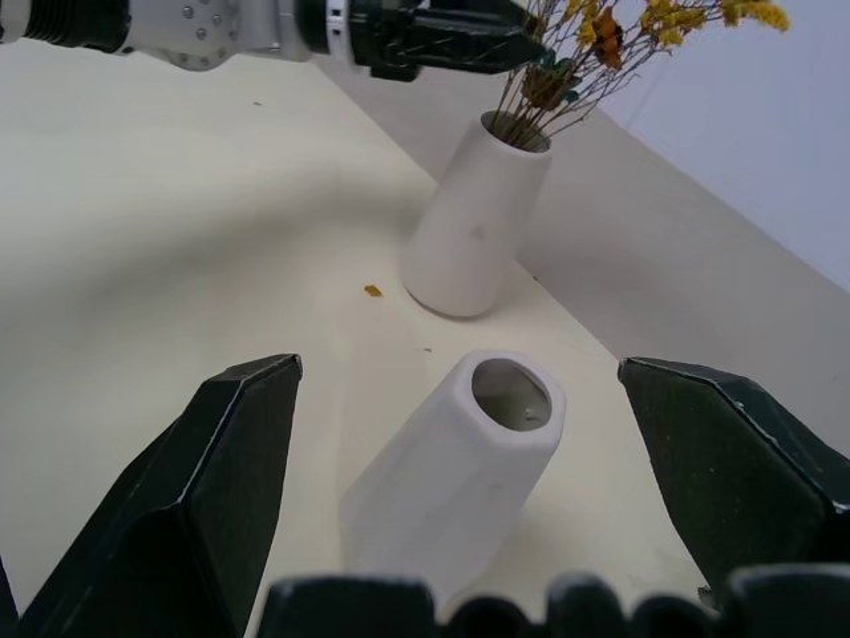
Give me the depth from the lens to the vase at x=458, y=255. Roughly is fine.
37 cm from the camera.

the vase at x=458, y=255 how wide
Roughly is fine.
Probably around 7 cm.

